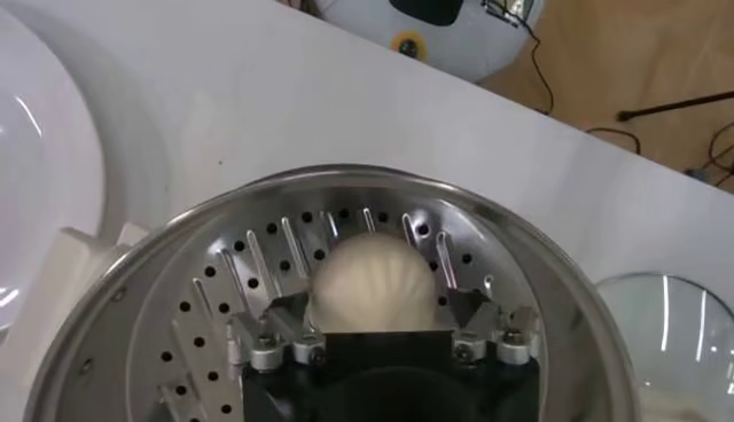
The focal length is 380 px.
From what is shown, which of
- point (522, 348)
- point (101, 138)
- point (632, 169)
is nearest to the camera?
point (522, 348)

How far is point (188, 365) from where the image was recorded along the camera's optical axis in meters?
0.24

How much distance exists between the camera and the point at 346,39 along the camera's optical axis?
36.3 cm

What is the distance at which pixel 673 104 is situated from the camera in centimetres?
117.7

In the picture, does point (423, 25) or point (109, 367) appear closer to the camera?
point (109, 367)

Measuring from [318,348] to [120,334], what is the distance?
0.14m

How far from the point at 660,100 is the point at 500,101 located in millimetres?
1146

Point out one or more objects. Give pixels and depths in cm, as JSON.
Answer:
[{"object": "plate", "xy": [34, 172], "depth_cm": 34.3}, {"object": "cover", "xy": [678, 331], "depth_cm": 44.6}]

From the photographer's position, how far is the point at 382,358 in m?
0.15

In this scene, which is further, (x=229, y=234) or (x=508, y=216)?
(x=229, y=234)

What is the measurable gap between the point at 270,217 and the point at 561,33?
1225mm

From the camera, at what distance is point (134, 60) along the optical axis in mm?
346

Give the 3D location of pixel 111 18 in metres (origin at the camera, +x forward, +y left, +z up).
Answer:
(0.339, 0.234, 0.180)

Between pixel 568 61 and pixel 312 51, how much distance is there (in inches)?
41.90

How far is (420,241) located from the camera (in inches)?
9.77

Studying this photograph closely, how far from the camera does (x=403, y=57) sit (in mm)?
372

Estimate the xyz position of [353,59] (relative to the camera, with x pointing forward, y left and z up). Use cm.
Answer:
(36.7, 1.5, 15.4)

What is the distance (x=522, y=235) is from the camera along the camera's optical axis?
18.8 cm
